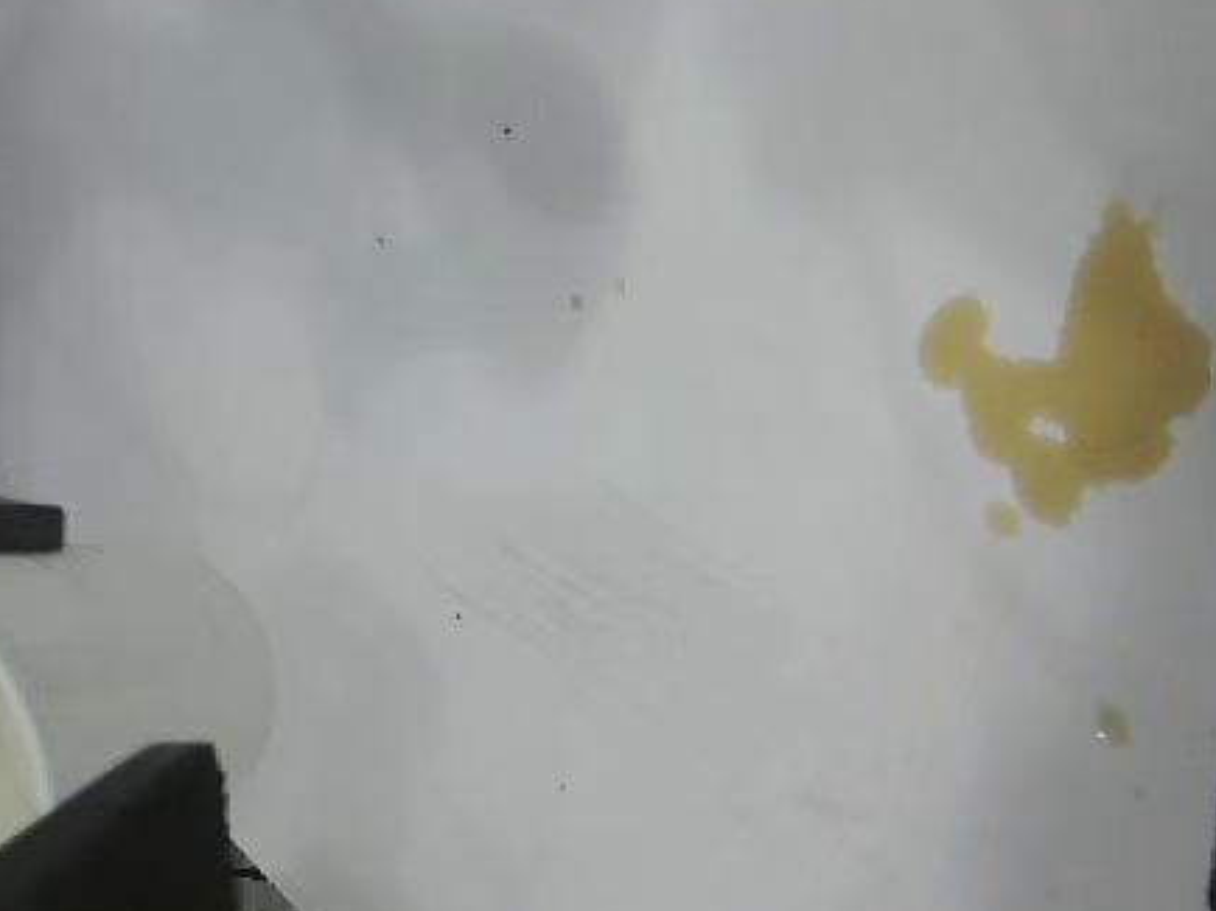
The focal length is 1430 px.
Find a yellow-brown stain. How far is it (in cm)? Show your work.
Pixel: (1082, 419)
Edge pixels: (974, 434), (1179, 308)
Size in the image = sqrt((1179 - 974)^2 + (434 - 308)^2) = 241 px
Physical size ≈ 5.3 cm
Depth = focal length * physical size / size in the image = 1430 * 5.3 / 241 = 31.4 cm
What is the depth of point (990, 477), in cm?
31.5
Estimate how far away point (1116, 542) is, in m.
0.295
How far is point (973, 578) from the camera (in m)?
0.321
